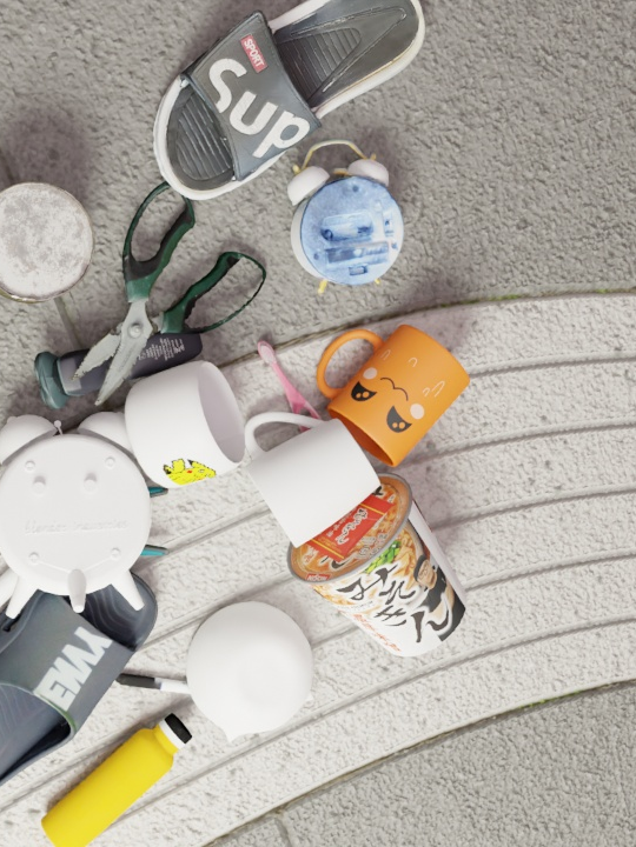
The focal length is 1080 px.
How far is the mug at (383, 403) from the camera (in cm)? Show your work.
Opposite edges: (334, 338), (433, 425)
True span across the line of sight ≈ 11.3 cm
Apparent span = √((433 − 334)² + (425 − 338)²) = 132 px
Distance from the camera = focal length × true span ÷ apparent span = 1080 × 11.3 ÷ 132 = 92.5 cm
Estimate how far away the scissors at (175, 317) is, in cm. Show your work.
Opposite edges: (233, 251), (96, 405)
True span across the line of sight ≈ 16.9 cm
Apparent span = √((233 − 96)² + (405 − 251)²) = 206 px
Distance from the camera = focal length × true span ÷ apparent span = 1080 × 16.9 ÷ 206 = 88.6 cm
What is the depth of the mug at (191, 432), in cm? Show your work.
Opposite edges: (167, 369), (201, 481)
True span across the line of sight ≈ 9.5 cm
Apparent span = √((201 − 167)² + (481 − 369)²) = 117 px
Distance from the camera = focal length × true span ÷ apparent span = 1080 × 9.5 ÷ 117 = 87.7 cm
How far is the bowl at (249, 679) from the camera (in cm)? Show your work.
Opposite edges: (250, 600), (250, 735)
True span across the line of sight ≈ 11.6 cm
Apparent span = 735 − 600 = 135 px
Distance from the camera = focal length × true span ÷ apparent span = 1080 × 11.6 ÷ 135 = 92.8 cm
